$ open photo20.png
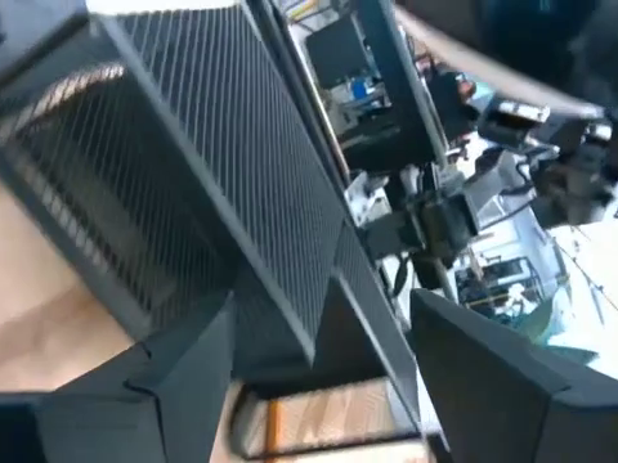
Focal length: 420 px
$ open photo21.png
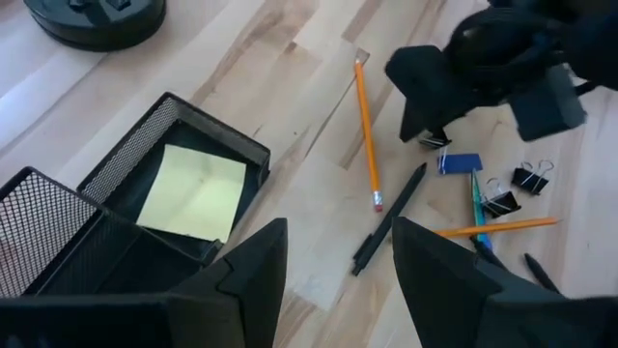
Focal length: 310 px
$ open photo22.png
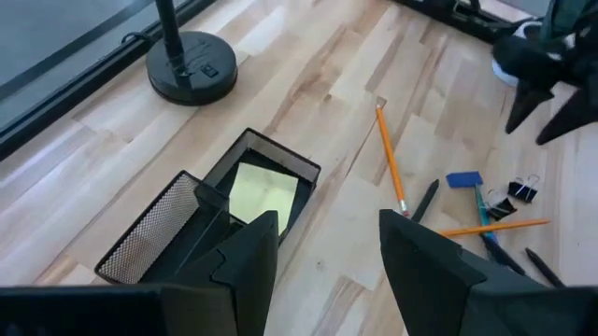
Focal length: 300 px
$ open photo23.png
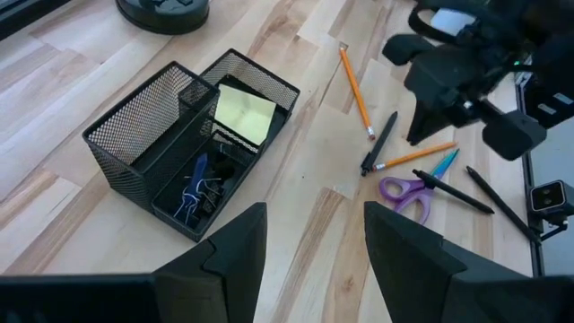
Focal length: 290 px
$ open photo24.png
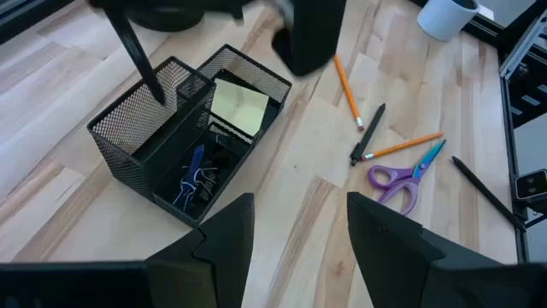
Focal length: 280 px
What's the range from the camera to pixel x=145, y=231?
approximately 27.5 cm

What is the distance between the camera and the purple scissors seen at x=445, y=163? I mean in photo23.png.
approximately 38.7 cm

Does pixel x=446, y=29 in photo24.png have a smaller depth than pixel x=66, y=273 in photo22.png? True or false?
false

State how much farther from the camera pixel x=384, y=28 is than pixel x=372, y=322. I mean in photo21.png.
approximately 12.8 cm

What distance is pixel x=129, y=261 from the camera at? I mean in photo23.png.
approximately 26.4 cm

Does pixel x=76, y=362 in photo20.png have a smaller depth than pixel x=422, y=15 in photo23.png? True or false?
true

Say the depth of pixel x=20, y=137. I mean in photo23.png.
approximately 29.0 cm

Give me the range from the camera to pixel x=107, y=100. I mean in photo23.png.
approximately 32.7 cm

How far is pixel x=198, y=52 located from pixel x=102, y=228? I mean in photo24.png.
approximately 24.9 cm

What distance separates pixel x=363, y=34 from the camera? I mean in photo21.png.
approximately 39.0 cm

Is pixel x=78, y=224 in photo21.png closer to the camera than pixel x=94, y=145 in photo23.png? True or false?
false

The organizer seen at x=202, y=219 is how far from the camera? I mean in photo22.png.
approximately 35.1 cm

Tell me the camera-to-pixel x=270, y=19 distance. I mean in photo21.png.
approximately 37.3 cm

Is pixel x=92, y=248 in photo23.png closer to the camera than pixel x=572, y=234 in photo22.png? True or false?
true

